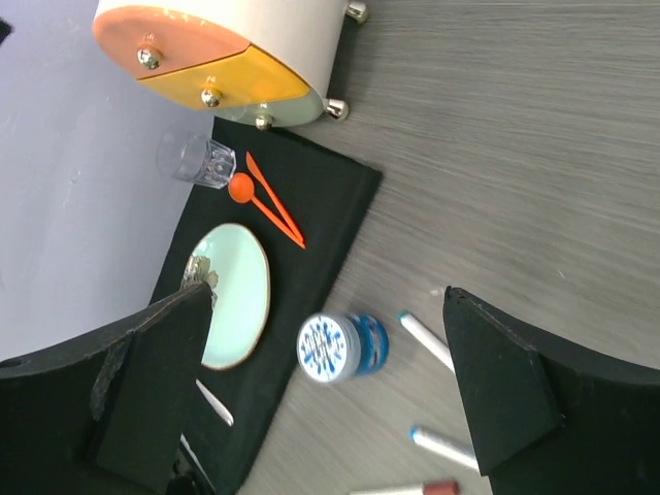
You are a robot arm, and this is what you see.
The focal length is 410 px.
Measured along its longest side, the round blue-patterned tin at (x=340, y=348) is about 0.091 m.
